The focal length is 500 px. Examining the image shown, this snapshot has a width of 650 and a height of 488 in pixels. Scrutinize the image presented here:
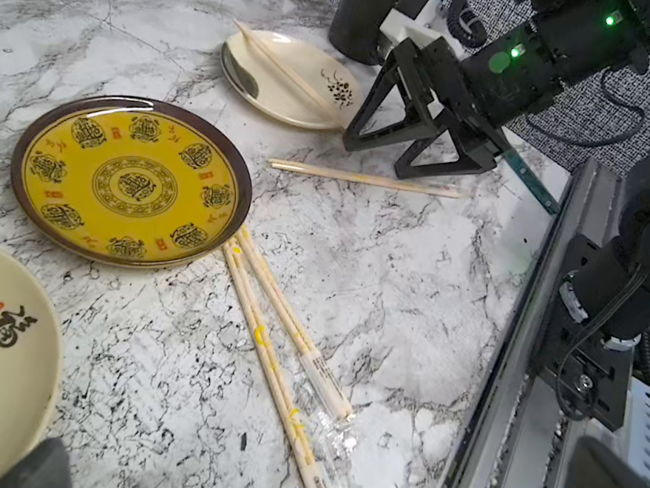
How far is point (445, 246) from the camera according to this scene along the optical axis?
1.378 feet

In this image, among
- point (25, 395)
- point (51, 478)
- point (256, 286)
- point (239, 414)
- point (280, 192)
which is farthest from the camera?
point (280, 192)

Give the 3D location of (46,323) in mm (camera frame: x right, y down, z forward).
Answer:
(-133, 34, 238)

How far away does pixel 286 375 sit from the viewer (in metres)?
0.290

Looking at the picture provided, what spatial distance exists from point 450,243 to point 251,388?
22.0cm

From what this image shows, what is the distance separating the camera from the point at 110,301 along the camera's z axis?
274 millimetres

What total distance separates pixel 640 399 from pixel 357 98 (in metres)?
0.332

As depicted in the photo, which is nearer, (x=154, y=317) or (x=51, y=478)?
(x=51, y=478)

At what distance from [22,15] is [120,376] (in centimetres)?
31.4

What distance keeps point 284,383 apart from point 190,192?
5.37 inches

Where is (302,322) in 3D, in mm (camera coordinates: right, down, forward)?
(-14, 44, 316)

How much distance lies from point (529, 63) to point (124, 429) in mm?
323

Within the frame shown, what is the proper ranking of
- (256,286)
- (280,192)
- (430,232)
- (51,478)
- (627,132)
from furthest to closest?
(627,132), (430,232), (280,192), (256,286), (51,478)

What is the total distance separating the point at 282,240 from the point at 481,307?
16.1 centimetres

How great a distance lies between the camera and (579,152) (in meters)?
0.667

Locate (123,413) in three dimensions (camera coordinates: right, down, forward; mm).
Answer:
(-97, 74, 244)

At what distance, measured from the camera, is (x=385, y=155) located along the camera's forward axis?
0.469 meters

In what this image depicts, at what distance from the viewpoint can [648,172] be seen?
343 millimetres

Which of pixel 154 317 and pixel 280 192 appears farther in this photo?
pixel 280 192

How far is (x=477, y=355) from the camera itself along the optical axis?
36.0 centimetres

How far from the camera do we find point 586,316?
0.402m

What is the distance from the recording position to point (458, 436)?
31.4 cm
